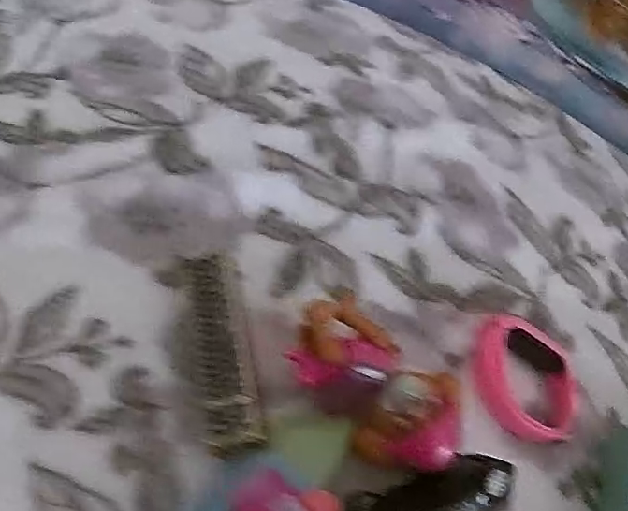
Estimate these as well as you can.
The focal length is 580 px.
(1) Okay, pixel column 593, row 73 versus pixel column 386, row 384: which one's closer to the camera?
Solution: Pixel column 386, row 384
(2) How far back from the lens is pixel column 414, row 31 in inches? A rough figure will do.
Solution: 16 inches
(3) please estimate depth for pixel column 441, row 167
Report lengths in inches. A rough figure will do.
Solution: 13 inches
